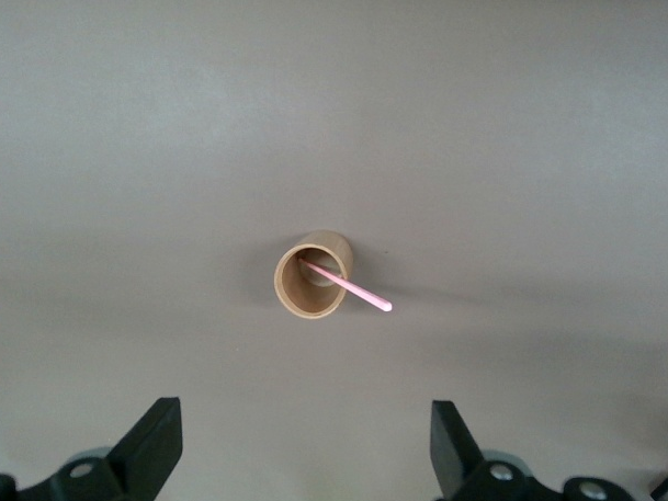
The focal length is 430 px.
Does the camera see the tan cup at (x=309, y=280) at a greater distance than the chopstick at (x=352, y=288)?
Yes.
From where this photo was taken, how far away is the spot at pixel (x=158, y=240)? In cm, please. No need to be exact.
60 centimeters.
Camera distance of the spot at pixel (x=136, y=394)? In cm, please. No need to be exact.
65 centimeters.
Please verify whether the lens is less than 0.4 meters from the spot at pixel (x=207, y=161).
No.
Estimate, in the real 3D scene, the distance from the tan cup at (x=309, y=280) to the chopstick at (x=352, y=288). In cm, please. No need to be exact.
15 centimeters.
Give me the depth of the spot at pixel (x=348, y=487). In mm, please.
649 millimeters.
